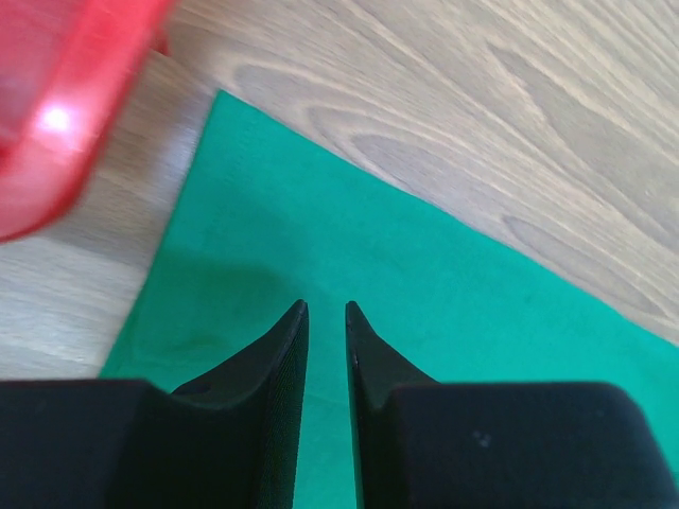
Operator: Between pixel (x=510, y=376) and pixel (x=27, y=18), what's closest to the camera?
Robot: pixel (x=27, y=18)
Operator: Between pixel (x=110, y=200) and pixel (x=606, y=203), what's closest to the camera?
Robot: pixel (x=110, y=200)
Operator: Between pixel (x=211, y=222) and pixel (x=384, y=314), what's closest to the camera?
Robot: pixel (x=211, y=222)
Operator: How far is pixel (x=575, y=85) from where the picture was taken (inches)?
Robot: 9.0
Operator: Length of the straight line joining pixel (x=575, y=85) and pixel (x=606, y=203) (inches)?
Robot: 2.8
Operator: How far is pixel (x=510, y=376) away from pixel (x=211, y=222) (inches)?
Robot: 7.3
